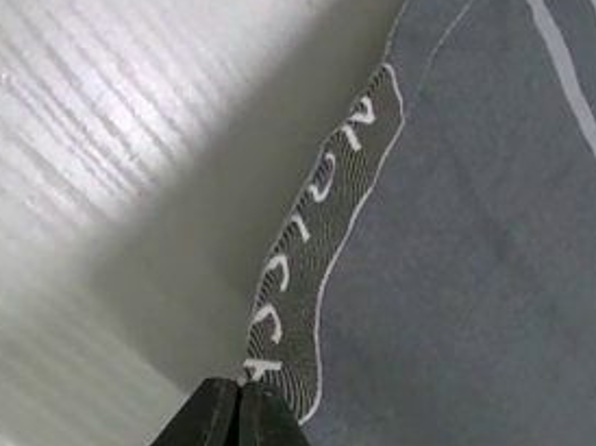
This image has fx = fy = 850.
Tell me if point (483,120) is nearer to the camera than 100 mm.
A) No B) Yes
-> A
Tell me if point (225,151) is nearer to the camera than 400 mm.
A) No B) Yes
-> B
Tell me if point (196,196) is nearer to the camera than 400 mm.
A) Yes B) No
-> A
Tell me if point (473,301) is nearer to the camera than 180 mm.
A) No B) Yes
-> A
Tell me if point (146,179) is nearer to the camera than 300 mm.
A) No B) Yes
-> B
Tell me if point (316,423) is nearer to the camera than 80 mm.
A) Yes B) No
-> B
